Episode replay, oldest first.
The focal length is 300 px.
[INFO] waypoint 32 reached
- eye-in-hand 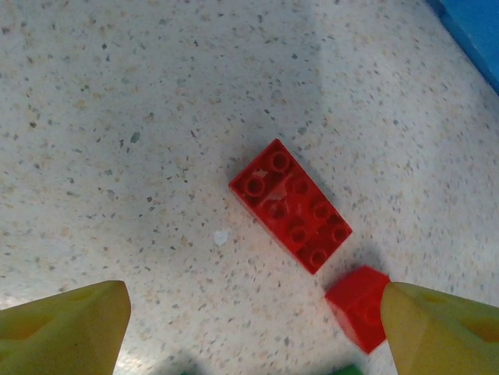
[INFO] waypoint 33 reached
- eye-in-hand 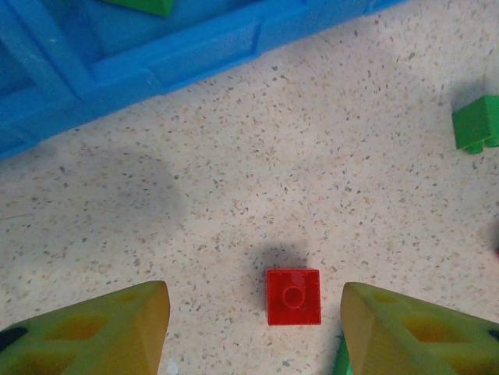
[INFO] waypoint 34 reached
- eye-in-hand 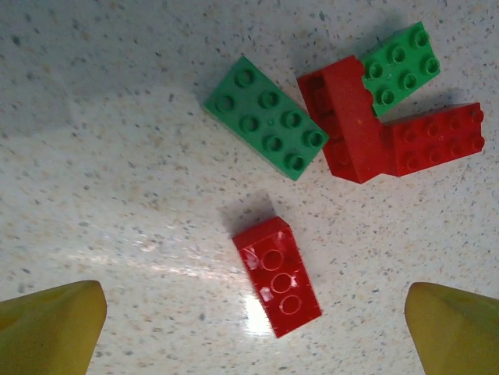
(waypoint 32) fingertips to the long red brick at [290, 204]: 6 centimetres
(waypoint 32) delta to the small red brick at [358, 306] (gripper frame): 5 centimetres right, then 5 centimetres down, then 4 centimetres forward
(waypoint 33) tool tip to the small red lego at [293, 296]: 10 centimetres
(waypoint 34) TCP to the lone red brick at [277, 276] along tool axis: 6 centimetres
